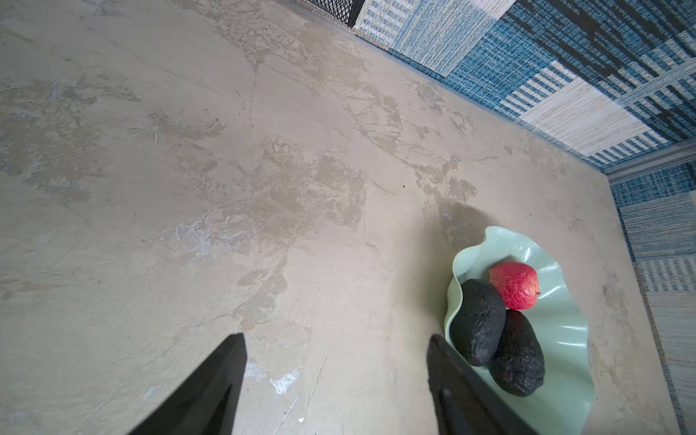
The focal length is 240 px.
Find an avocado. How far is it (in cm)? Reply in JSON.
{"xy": [516, 367], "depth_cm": 27.3}
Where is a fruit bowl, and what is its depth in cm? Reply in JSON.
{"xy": [556, 406], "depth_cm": 29.1}
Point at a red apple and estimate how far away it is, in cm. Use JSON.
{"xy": [513, 277], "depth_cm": 30.8}
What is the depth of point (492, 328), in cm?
27.6
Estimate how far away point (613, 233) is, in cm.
55.2
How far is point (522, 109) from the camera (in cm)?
53.5
